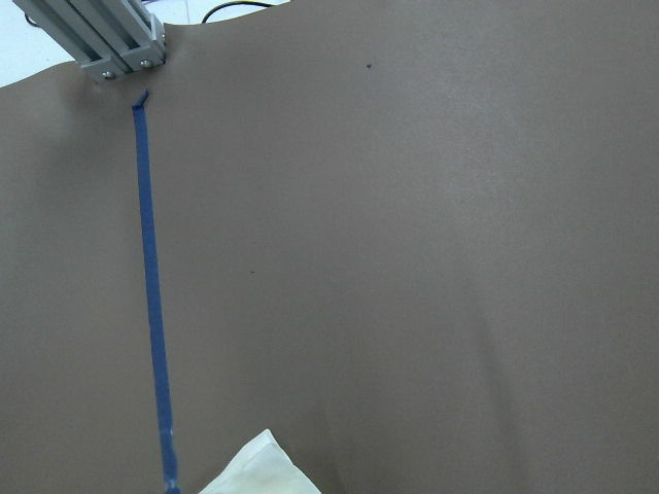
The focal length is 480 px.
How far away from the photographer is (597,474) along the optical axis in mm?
266

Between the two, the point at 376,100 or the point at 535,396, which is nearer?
the point at 535,396

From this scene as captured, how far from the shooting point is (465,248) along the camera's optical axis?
31.1 centimetres

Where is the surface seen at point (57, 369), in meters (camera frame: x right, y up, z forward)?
(-0.195, -0.089, 0.339)

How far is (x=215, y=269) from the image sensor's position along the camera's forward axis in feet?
1.108

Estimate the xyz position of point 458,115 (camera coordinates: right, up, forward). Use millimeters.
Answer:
(90, 92, 336)

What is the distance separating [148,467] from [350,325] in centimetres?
16.1

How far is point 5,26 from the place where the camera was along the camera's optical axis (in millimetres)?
584

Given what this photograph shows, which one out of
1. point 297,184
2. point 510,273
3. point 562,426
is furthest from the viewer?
point 297,184

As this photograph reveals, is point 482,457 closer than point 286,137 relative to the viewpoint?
Yes

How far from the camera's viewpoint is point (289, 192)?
0.343 meters

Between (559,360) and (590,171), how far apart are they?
0.125m

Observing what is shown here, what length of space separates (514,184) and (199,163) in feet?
0.747

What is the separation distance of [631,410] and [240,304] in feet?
0.811

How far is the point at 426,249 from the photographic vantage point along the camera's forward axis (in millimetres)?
316

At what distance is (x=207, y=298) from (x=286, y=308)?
0.190 feet

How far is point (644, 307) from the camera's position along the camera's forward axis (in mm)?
284

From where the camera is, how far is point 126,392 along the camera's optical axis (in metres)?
0.326

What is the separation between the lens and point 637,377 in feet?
0.903

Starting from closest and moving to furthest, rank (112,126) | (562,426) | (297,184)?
(562,426)
(297,184)
(112,126)

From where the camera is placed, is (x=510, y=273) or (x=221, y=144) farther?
(x=221, y=144)

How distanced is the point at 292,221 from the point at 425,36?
0.172m

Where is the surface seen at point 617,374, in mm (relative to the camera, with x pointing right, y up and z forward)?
(167, -75, 277)
